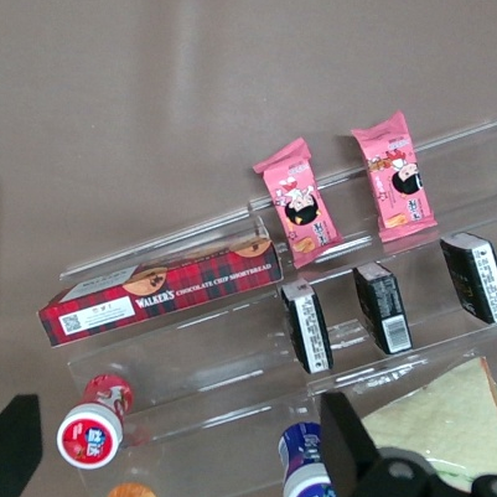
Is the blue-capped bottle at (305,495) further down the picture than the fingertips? Yes.
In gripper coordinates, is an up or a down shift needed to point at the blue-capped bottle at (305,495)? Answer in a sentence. To aim directly at the blue-capped bottle at (305,495), the end effector must shift, in its own frame, down.
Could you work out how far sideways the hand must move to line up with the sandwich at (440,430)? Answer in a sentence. Lining my fingers up with the sandwich at (440,430) takes a sideways move of 186 mm right.
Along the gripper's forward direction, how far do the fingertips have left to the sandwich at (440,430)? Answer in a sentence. For the fingertips to be even with the sandwich at (440,430), the arm must advance 203 mm.
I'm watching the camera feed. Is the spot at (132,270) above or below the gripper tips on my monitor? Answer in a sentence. The spot at (132,270) appears above the gripper tips in the image.
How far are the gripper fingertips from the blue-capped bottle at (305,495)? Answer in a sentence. The separation between the fingertips and the blue-capped bottle at (305,495) measures 255 mm.
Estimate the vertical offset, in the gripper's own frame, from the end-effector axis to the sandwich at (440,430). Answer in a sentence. In the gripper's frame, the sandwich at (440,430) sits relative to its pointing line, up or down, at 128 mm down.
